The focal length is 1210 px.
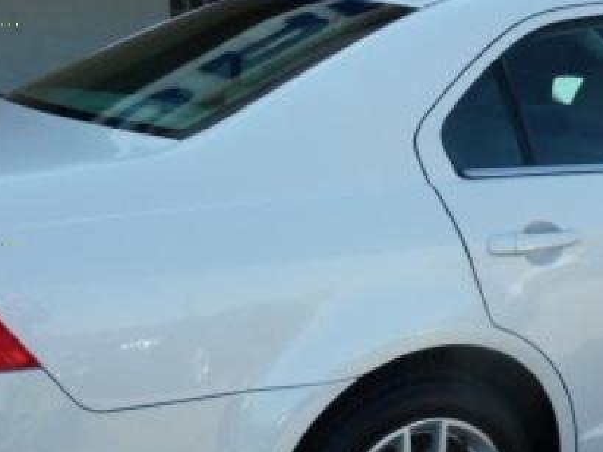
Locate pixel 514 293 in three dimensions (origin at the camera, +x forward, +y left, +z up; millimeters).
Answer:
(2814, -501, -158)

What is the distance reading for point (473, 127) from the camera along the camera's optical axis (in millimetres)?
2933

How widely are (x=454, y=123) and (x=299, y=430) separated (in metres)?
0.84

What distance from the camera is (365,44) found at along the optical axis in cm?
290

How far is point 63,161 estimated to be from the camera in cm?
264

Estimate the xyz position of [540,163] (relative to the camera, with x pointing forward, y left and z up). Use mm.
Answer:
(2994, -598, 159)

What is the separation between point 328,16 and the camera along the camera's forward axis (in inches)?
127

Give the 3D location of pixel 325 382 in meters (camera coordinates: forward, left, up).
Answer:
(2.56, -0.05, -0.33)

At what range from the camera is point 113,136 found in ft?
9.32

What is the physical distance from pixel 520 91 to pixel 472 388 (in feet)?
2.54

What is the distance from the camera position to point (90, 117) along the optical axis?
3.09m

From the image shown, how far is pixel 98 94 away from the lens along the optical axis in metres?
3.31

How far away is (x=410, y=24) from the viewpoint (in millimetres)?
2965

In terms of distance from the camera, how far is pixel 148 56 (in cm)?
354
